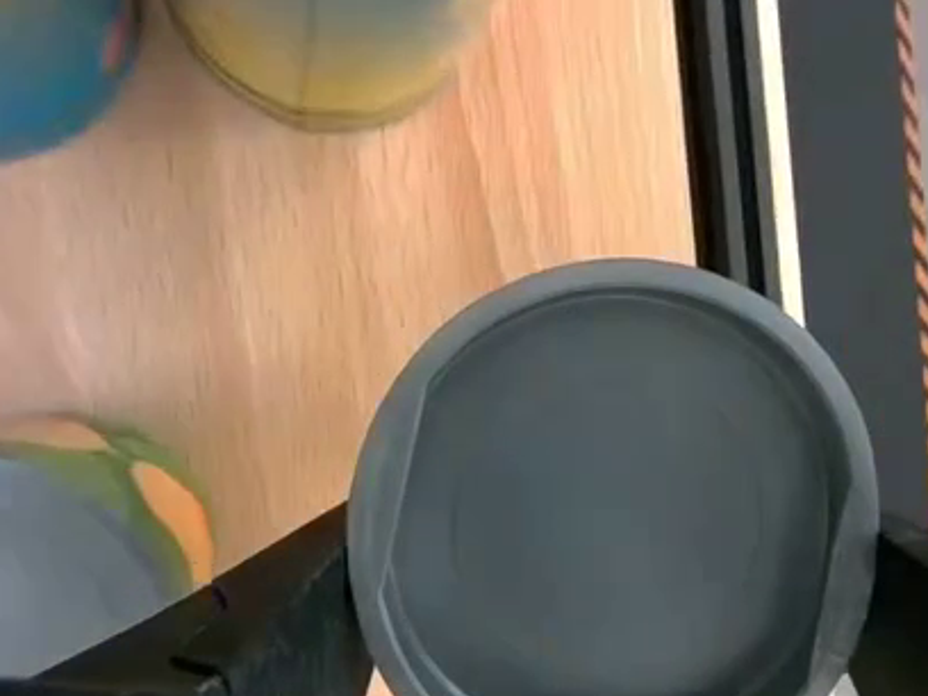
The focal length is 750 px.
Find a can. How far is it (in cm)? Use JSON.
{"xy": [337, 64], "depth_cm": 13.1}
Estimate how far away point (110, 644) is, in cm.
6.4
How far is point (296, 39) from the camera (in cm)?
12.4
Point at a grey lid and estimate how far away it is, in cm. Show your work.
Location: (615, 490)
Edge pixels: (351, 532), (874, 532)
Span in pixels = 874 - 351 = 523 px
Actual span ≈ 6.3 cm
Distance from the camera = focal length · actual span / span in pixels = 750 · 6.3 / 523 = 9.0 cm
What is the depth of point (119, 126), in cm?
16.0
